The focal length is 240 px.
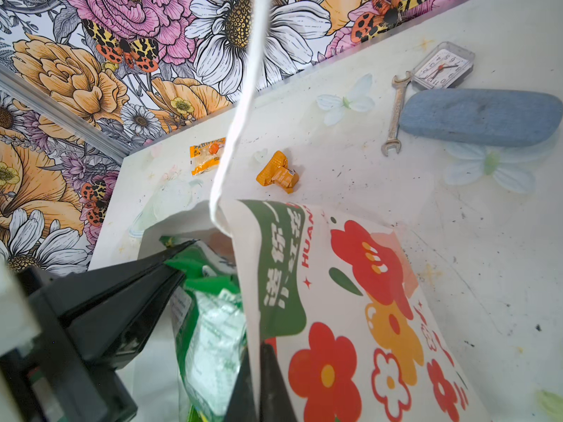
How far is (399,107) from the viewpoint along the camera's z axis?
16.36 inches

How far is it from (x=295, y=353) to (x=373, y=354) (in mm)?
61

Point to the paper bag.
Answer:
(348, 292)

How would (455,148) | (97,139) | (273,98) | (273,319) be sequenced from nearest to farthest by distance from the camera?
(273,319)
(455,148)
(273,98)
(97,139)

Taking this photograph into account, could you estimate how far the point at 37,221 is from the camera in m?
0.60

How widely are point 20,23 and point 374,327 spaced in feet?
2.78

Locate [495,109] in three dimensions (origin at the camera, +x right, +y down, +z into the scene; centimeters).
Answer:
(25.5, -11.4, 32.0)

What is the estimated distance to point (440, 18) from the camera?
452 mm

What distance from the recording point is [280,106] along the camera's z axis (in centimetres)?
55.0

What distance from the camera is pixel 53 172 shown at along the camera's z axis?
2.131 ft

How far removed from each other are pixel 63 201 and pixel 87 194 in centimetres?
7.0

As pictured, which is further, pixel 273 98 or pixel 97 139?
pixel 97 139

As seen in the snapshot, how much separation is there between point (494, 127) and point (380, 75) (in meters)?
0.21

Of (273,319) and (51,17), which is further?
(51,17)

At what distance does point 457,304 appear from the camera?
28.7 cm

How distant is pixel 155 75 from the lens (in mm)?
593

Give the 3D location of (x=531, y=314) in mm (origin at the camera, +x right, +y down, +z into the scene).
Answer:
(252, 99, 263)

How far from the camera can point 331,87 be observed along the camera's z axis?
502 millimetres
